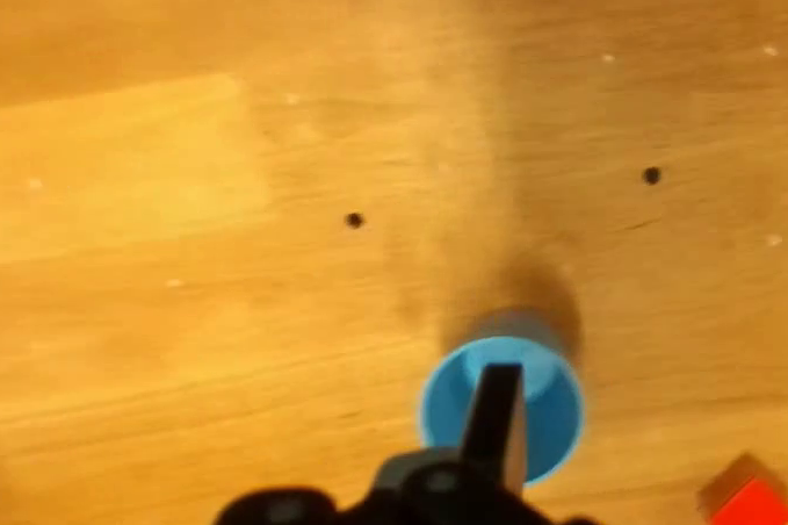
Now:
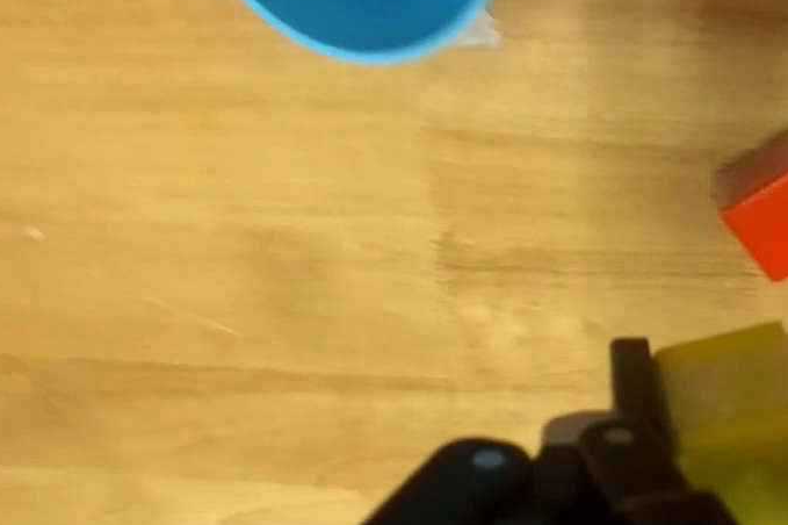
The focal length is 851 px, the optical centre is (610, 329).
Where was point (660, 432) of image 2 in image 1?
moved
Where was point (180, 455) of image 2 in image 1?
out of view
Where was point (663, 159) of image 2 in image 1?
[664, 491]
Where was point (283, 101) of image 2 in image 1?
hidden
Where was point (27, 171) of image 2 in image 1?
out of view
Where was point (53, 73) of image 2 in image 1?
hidden
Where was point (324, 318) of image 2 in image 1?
out of view
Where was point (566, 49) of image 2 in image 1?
[595, 439]
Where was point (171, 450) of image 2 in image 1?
out of view
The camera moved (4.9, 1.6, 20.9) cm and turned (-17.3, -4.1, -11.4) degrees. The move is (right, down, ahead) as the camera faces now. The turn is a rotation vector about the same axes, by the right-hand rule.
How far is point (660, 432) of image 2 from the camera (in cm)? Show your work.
In image 1: it moved, so can't triangulate
Estimated depth ≈ 13.6 cm
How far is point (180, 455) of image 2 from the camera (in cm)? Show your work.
In image 1: out of view, so can't triangulate
Estimated depth ≈ 47.6 cm
